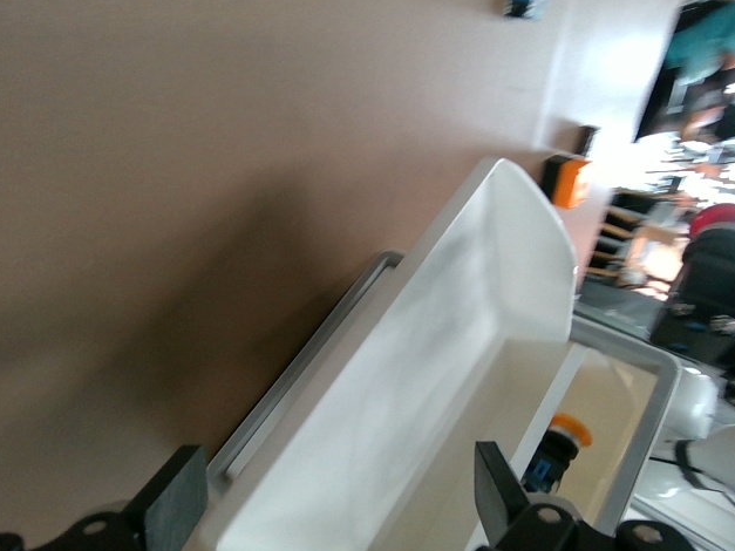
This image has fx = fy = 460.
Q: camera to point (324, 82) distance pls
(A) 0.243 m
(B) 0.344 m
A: (B) 0.344 m
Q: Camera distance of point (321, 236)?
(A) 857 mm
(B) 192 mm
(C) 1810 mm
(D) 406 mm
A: (D) 406 mm
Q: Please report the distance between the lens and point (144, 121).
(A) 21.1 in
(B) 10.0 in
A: (B) 10.0 in
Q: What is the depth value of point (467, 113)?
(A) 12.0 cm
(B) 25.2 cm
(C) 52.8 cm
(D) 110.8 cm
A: (C) 52.8 cm
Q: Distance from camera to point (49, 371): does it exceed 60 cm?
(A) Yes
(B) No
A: (B) No
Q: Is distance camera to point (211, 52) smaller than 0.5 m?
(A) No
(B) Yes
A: (B) Yes
